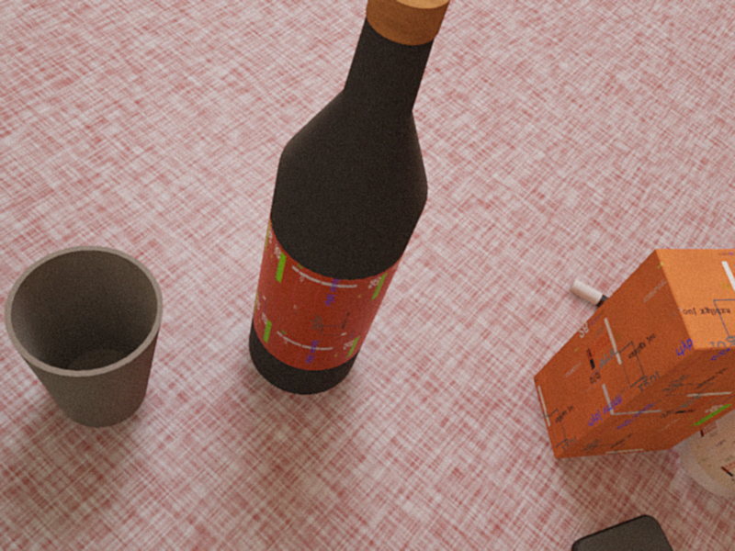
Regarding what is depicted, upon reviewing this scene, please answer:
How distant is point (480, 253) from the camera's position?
603 millimetres

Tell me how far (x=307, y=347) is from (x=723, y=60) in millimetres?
619

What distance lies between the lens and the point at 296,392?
1.654 ft

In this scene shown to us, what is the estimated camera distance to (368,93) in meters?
0.308

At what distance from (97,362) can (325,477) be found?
0.164 m

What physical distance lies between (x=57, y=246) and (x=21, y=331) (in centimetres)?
14.0

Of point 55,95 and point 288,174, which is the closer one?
point 288,174

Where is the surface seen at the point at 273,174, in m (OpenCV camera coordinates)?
(-0.075, -0.080, 0.601)

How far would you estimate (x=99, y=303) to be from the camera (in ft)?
1.483

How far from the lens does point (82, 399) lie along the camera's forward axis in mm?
412

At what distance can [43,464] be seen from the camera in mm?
449

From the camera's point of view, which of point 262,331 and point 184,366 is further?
point 184,366

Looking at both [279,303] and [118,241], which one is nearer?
[279,303]

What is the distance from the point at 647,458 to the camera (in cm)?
53.6

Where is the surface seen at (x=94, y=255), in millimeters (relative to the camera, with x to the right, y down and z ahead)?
(-152, -11, 418)

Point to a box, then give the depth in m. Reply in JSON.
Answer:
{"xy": [647, 360], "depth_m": 0.417}

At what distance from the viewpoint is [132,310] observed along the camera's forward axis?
45.0cm

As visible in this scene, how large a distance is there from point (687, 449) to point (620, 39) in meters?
0.454
